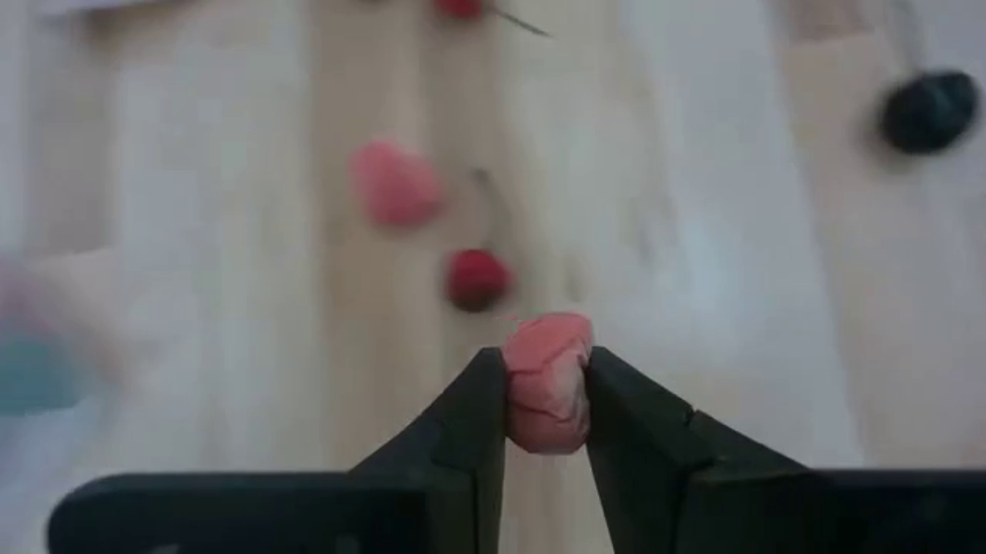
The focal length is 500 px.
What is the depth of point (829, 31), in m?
0.175
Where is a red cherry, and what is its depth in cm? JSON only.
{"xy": [478, 279], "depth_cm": 16.4}
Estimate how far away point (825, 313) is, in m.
0.163
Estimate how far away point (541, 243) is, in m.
0.180
